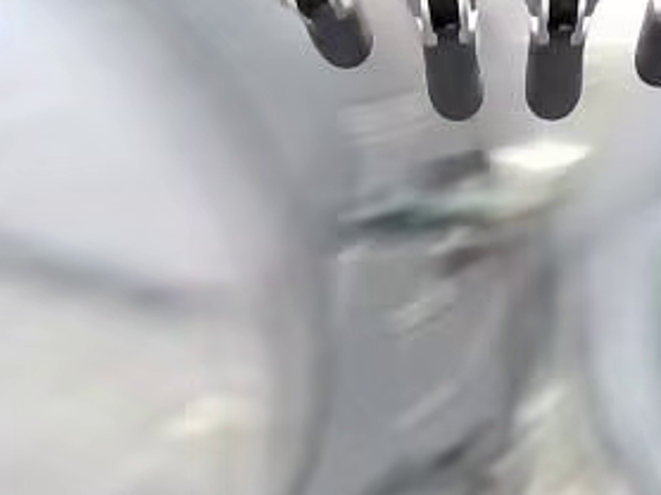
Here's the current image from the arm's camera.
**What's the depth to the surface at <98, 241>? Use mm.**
About 248 millimeters from the camera.

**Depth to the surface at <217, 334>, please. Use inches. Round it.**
10 inches, roughly.

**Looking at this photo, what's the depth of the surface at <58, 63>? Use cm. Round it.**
It's about 24 centimeters away.

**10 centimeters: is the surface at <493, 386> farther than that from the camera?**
yes

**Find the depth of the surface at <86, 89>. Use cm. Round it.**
It's about 24 centimeters away.

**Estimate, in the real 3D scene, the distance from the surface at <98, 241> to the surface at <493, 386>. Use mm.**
About 127 millimeters apart.

